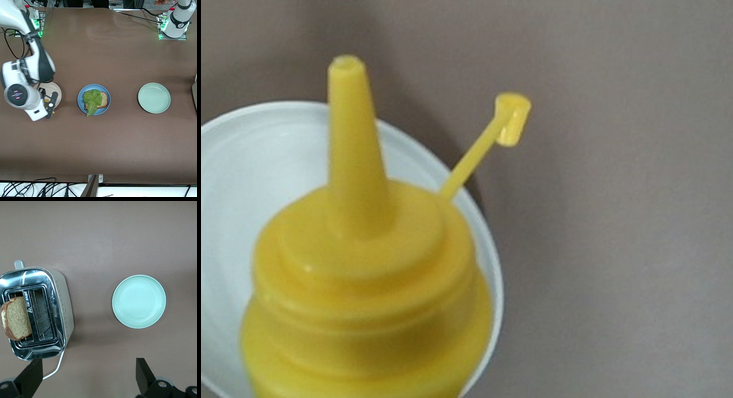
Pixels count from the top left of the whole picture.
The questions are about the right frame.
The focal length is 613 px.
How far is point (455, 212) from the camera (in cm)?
10.4
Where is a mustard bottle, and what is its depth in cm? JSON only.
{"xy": [364, 315], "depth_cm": 8.6}
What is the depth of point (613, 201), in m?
0.305
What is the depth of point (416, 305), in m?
0.089
